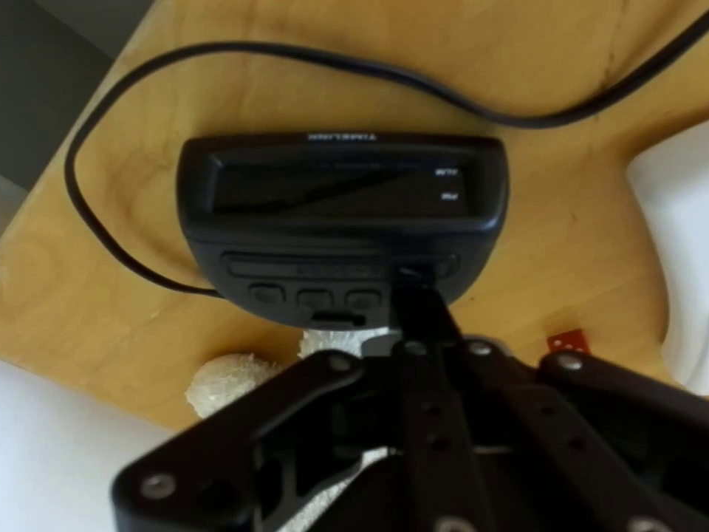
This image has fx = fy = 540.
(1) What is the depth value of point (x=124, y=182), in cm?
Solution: 19.0 cm
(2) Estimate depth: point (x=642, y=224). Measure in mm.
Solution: 206 mm
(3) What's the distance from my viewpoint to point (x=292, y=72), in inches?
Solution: 6.3 in
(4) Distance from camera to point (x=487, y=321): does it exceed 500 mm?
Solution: No
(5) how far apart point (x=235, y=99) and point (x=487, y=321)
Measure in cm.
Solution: 14.7 cm
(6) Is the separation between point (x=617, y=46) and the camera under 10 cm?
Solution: No
